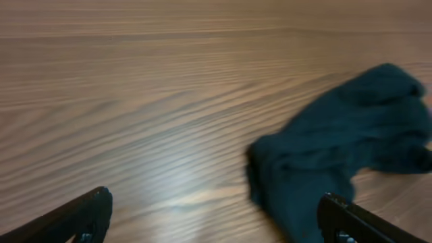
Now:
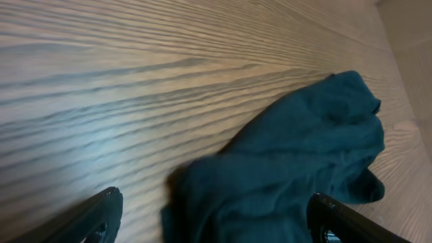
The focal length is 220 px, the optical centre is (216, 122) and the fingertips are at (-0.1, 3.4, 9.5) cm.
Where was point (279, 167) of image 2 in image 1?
[313, 141]
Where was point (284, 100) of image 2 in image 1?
[320, 98]
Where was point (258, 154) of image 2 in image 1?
[298, 134]
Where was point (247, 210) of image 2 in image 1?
[295, 165]
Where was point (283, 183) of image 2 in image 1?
[319, 150]
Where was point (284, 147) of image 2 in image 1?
[317, 128]
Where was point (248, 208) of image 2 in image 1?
[295, 164]
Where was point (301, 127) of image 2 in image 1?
[332, 114]
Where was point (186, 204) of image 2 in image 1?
[257, 162]
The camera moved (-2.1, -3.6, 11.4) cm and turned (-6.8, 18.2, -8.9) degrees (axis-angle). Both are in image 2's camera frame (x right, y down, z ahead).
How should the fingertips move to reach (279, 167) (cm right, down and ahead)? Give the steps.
Match in image 1: (313, 141)
Lens distortion: small
Without the rotation = (313, 141) rotated by (6.8, -18.2, 8.9) degrees = (236, 123)
Parallax in y = 123 - 167 = -44 px
Pixels from centre = 123 - 122 = 1 px
Depth = (focal length * move down - pixels from centre * move ahead) / parallax = (220 * (-3.6) - 1 * 11.4) / (-44) = (-792 - 11.4) / (-44) = -803.4 / (-44) = 18.3 cm
Right of the camera = (x - centre x) * depth / focal length = (279 - 216) * 18.3 / 220 = 5.2 cm
Down from the camera = (y - centre y) * depth / focal length = (167 - 122) * 18.3 / 220 = 3.7 cm
Offset = (right, down, depth) - fingertips = (5.2, 3.7, 18.3) - (-0.1, 3.4, 9.5) = (5.3, 0.3, 8.8) cm
Between the fingers? no
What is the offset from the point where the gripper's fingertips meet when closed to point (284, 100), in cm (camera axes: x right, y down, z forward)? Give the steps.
Match in image 1: (320, 98)
Lens distortion: small
Without the rotation = (320, 98) rotated by (6.8, -18.2, 8.9) degrees = (249, 85)
Parallax in x = 249 - 284 = -35 px
Pixels from centre = 249 - 216 = 33 px
Depth = (focal length * move right - pixels from centre * move ahead) / parallax = (220 * (-2.1) - 33 * 11.4) / (-35) = (-462 - 376.2) / (-35) = -838.2 / (-35) = 23.9 cm
Right of the camera = (x - centre x) * depth / focal length = (284 - 216) * 23.9 / 220 = 7.4 cm
Down from the camera = (y - centre y) * depth / focal length = (100 - 122) * 23.9 / 220 = -2.4 cm
Offset = (right, down, depth) - fingertips = (7.4, -2.4, 23.9) - (-0.1, 3.4, 9.5) = (7.5, -5.8, 14.4) cm
Between the fingers? no
